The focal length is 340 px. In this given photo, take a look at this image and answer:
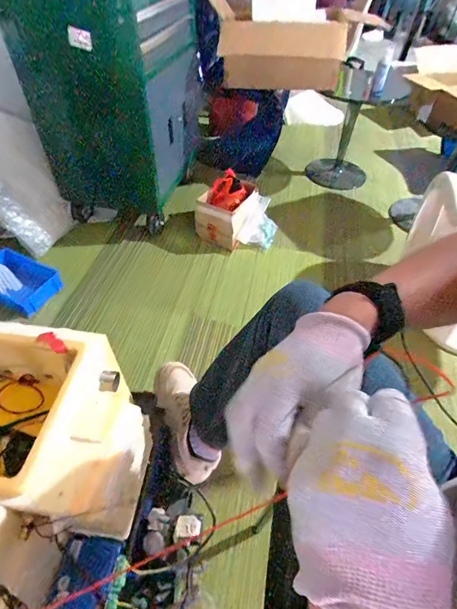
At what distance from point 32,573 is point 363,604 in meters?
0.46

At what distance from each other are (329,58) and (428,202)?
0.74 meters

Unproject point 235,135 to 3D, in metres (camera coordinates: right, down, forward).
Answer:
(0.043, -1.068, 2.153)

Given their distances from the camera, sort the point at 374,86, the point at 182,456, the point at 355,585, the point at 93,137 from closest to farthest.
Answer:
1. the point at 355,585
2. the point at 182,456
3. the point at 93,137
4. the point at 374,86

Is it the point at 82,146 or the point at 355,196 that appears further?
the point at 355,196

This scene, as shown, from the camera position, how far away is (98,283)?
1548 millimetres

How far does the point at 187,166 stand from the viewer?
1.59 m

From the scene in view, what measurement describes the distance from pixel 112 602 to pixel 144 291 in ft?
4.11

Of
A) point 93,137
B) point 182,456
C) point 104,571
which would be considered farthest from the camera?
point 93,137

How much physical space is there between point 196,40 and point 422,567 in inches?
73.35

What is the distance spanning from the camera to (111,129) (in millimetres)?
1383

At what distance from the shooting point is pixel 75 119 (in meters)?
1.35

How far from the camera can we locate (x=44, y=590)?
0.43 meters

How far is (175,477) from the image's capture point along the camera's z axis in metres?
0.73

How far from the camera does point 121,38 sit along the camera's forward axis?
3.534ft

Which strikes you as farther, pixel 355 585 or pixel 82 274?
pixel 82 274

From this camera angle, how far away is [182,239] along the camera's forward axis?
163.1 cm

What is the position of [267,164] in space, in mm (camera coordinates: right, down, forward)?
(272, -980, 2386)

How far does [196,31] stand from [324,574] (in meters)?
1.85

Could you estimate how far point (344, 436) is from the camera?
188 mm

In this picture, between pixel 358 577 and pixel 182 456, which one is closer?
pixel 358 577

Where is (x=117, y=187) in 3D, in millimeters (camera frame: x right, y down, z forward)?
(-504, -530, 1547)

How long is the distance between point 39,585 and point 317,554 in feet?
1.47
